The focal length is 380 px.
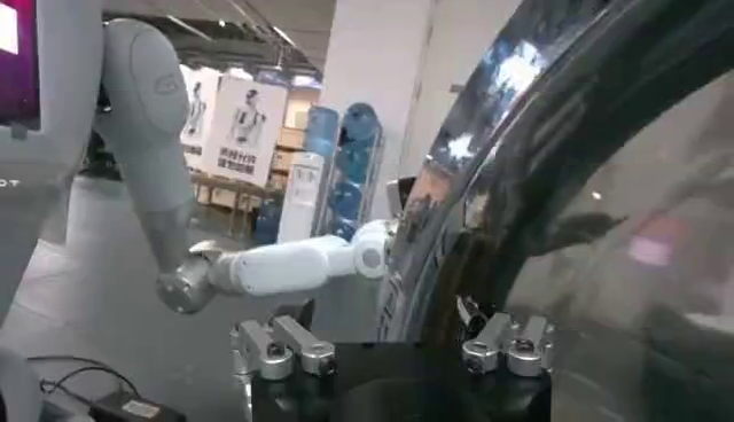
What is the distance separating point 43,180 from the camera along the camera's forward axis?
30.5cm

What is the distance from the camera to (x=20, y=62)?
0.949ft

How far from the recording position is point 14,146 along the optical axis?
0.934 feet

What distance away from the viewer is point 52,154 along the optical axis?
12.21 inches

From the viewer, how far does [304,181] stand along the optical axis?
3361 mm

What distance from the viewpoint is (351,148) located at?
11.292 ft

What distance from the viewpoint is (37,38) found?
0.298 meters

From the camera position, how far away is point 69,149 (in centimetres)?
32.8
